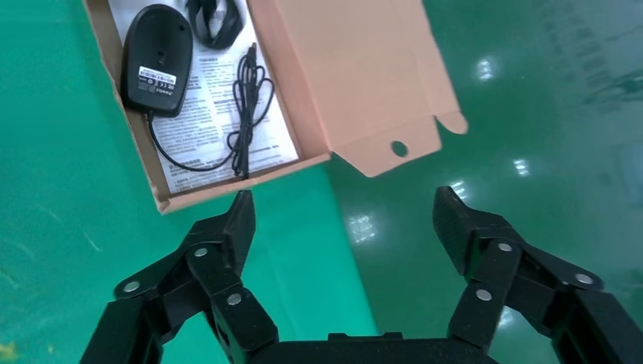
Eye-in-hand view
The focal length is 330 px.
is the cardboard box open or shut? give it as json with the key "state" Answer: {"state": "open"}
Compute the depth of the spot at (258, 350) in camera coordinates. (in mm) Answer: 72
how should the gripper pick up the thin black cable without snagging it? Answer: grip the bundled part, lift slowly
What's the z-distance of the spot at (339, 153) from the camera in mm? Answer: 378
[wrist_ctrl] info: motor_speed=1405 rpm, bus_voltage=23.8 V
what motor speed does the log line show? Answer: the log shows a motor speed of 1405 rpm.
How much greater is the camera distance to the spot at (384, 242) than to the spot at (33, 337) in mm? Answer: 209
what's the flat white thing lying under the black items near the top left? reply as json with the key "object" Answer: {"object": "printed sheet of paper"}
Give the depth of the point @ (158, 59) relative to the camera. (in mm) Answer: 303
